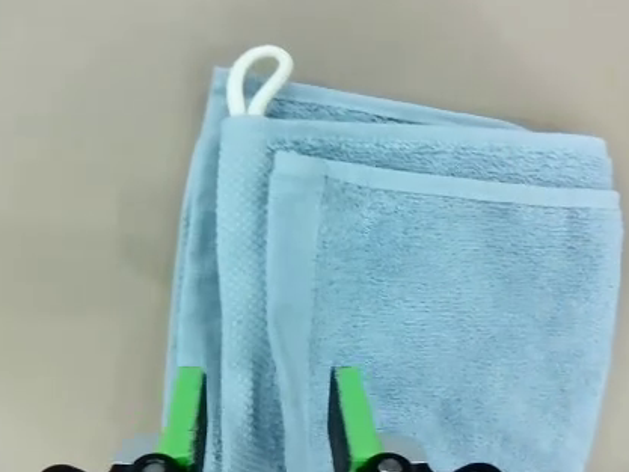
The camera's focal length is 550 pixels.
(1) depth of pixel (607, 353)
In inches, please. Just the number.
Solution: 8.5
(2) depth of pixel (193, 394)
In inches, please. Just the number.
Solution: 5.0
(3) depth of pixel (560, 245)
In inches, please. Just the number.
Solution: 8.3
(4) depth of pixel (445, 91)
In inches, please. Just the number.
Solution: 8.5
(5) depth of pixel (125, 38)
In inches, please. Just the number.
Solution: 8.0
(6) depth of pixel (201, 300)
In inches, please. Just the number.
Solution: 7.9
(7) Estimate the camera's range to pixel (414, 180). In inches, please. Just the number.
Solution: 8.0
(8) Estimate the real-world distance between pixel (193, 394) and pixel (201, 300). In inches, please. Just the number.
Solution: 3.0
